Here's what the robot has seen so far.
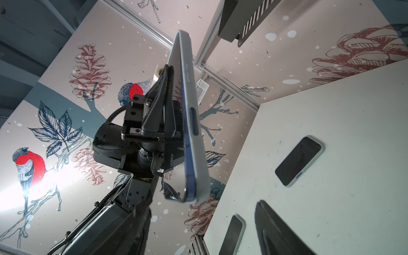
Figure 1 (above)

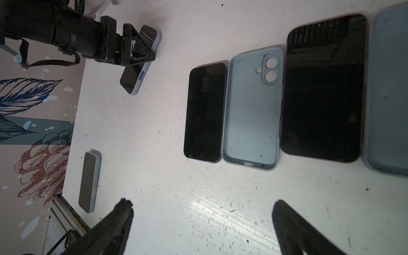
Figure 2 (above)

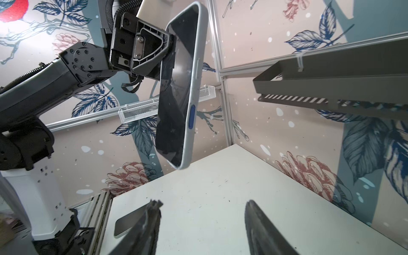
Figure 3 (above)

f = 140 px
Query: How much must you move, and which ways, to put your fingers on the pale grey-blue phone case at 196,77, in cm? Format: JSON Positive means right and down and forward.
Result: {"right_cm": -1, "down_cm": -7, "forward_cm": 7}
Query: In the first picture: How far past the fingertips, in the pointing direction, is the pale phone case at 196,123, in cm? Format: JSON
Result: {"answer_cm": 4}
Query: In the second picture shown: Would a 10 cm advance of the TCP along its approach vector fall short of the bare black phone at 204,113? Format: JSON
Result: {"answer": true}
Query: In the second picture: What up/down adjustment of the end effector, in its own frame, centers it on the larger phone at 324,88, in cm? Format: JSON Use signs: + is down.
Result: {"down_cm": -5}
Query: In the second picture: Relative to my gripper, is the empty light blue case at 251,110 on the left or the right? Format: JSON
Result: {"answer": "right"}
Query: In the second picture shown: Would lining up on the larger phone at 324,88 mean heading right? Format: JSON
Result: {"answer": true}
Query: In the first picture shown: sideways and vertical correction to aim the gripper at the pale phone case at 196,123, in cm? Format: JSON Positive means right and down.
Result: {"right_cm": 0, "down_cm": -4}
